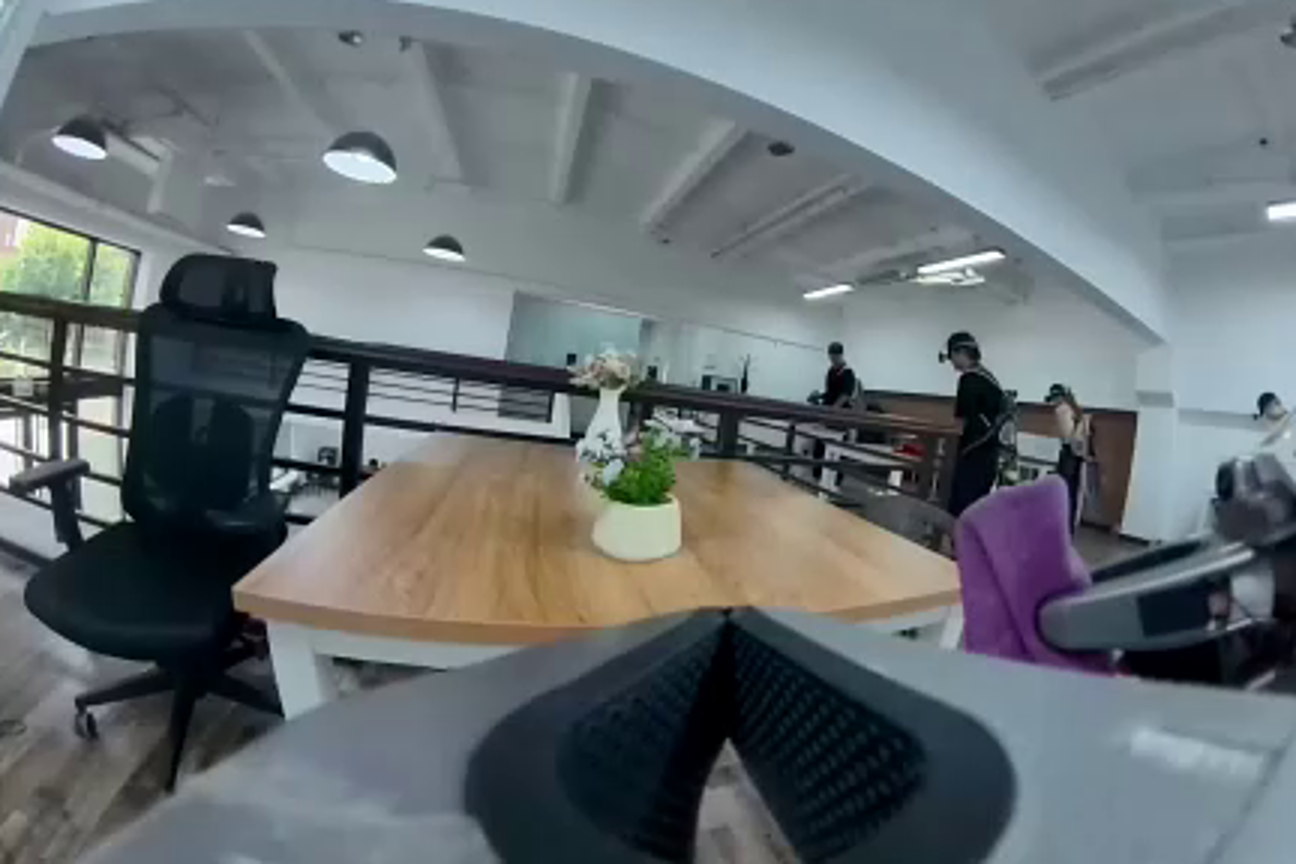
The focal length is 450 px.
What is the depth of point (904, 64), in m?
1.947
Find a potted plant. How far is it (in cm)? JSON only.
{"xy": [634, 475], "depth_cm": 59.5}
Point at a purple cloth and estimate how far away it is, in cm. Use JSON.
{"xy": [1015, 544], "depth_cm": 18.6}
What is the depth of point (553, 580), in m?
0.487
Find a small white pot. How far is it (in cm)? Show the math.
Pixel: (634, 535)
Opposite edges: (592, 529), (679, 529)
Size in pixels = 679 - 592 = 87 px
Physical size: about 12.0 cm
Distance = focal length * physical size / size in pixels = 450 * 12.0 / 87 = 62.1 cm
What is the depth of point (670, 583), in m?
0.535
